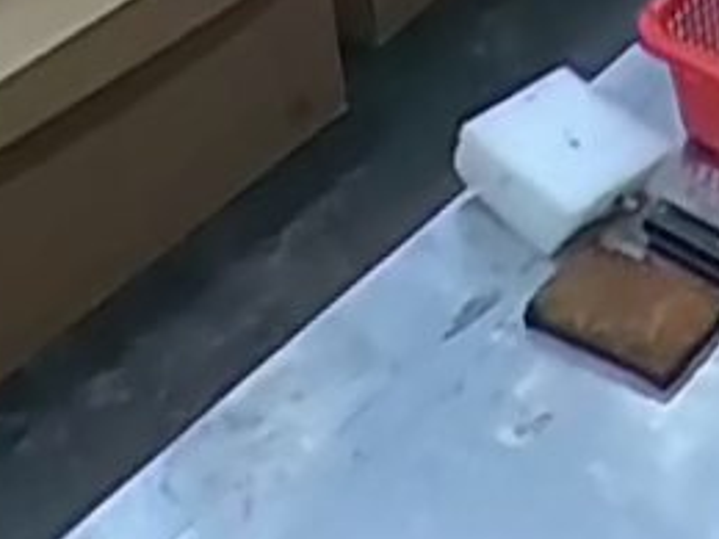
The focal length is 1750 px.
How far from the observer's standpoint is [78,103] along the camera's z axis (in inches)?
27.73

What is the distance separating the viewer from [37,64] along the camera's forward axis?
2.241 ft

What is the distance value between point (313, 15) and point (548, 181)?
15.0 cm

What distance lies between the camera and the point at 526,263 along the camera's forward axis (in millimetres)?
722

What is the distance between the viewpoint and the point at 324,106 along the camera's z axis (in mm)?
838

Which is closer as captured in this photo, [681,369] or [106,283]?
[681,369]

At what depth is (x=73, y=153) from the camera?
2.348ft

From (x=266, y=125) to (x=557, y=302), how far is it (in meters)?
0.188

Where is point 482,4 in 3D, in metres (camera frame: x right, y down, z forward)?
(0.064, -0.138, 0.910)

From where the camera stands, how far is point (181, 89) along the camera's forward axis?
0.751 metres

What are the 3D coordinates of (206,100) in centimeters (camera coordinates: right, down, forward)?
(-6.7, -7.3, 76.7)

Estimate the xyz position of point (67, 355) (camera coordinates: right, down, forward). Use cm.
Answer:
(-12.4, 3.6, 75.1)

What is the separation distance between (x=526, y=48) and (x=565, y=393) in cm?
26.9

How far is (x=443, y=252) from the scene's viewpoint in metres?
0.727

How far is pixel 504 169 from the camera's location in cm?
73.1

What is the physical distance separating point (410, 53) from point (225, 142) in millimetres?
128

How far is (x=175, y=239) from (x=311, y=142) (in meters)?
0.093

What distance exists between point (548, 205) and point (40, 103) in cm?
20.9

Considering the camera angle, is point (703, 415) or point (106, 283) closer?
point (703, 415)

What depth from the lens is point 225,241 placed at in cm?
79.1
